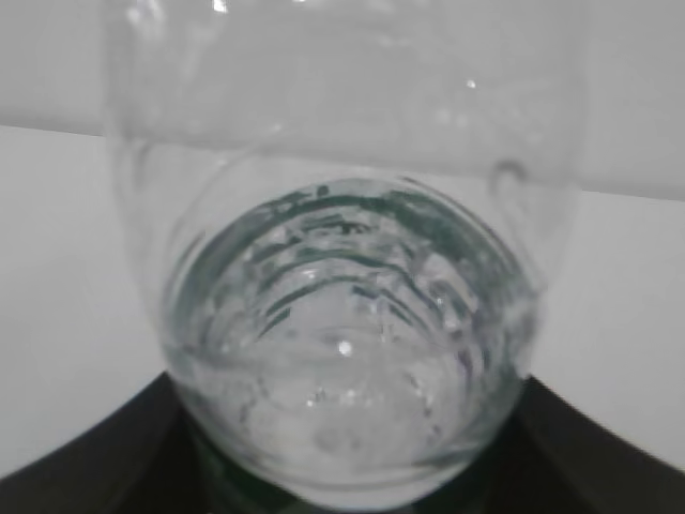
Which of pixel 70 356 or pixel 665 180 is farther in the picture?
pixel 665 180

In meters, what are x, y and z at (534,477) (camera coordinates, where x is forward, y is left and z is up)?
(0.080, -0.029, -0.036)

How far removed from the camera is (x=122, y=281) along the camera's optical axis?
14.03 inches

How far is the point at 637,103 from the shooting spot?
1.315ft

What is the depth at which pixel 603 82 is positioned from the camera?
399 millimetres

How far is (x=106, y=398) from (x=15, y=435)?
43 millimetres

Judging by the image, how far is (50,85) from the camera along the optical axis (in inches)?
21.30

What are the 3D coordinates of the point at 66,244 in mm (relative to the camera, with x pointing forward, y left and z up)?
(393, 206, -5)

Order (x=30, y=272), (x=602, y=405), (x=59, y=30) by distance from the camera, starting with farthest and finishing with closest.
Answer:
(x=59, y=30), (x=30, y=272), (x=602, y=405)

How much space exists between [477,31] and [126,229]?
30.6cm

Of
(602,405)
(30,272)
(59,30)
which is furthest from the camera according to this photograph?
(59,30)

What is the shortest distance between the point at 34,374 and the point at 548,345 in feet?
0.94

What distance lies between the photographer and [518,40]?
39.5 centimetres

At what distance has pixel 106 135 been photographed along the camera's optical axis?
535mm

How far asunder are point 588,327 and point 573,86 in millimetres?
197

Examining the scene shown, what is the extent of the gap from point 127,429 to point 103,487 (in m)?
0.01

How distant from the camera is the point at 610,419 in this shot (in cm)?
25.9

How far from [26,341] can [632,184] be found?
1.504 ft

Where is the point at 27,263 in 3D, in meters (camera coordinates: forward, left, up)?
(0.375, 0.225, -0.018)

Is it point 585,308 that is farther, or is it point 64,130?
point 64,130

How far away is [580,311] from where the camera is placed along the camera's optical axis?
321 millimetres

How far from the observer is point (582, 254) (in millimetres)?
366

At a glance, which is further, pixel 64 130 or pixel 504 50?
pixel 64 130
